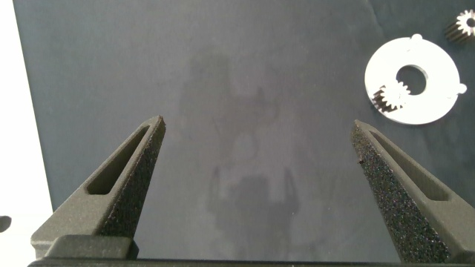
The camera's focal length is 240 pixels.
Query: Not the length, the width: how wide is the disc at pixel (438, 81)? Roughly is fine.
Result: approximately 14 centimeters
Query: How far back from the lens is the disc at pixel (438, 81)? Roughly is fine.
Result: approximately 37 centimeters
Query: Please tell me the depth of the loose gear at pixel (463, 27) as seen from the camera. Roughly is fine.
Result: approximately 37 centimeters
